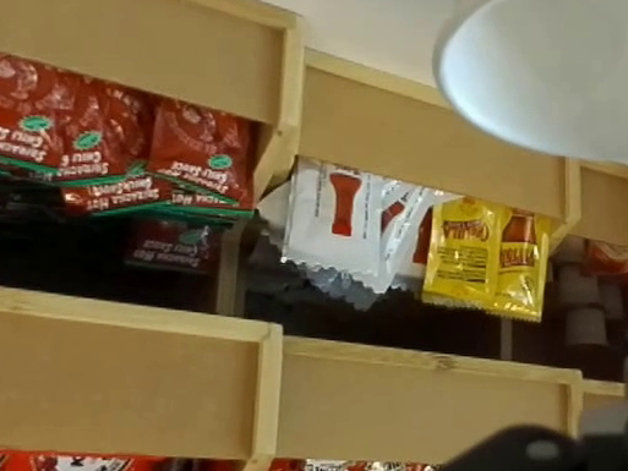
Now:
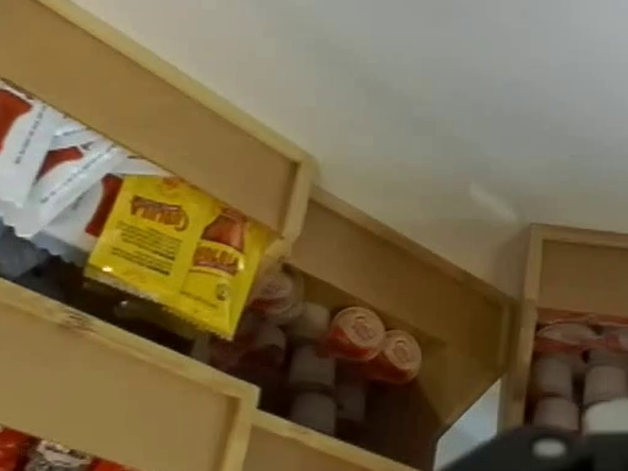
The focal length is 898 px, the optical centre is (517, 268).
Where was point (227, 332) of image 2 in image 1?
[536, 315]
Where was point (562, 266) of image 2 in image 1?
out of view
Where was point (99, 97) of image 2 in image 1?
[404, 148]
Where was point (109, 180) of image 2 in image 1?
[424, 215]
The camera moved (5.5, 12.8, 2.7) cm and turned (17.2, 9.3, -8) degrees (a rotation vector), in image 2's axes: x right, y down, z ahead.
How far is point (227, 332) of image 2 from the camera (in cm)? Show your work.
Match in image 1: (536, 315)
Lens distortion: small
Without the rotation = (536, 315) rotated by (-17.2, -9.3, 8) degrees = (358, 592)
Disparity in y = 592 - 332 = 260 px
Pixels from centre = 592 - 268 = 324 px
Depth = (focal length * move down - pixels from centre * move ahead) / disparity = (898 * 12.8 - 324 * 2.7) / 260 = (11494.4 - 874.8) / 260 = 10619.6 / 260 = 40.8 cm
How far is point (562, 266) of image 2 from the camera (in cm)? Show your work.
Match in image 1: out of view, so can't triangulate
Estimated depth: about 48.4 cm
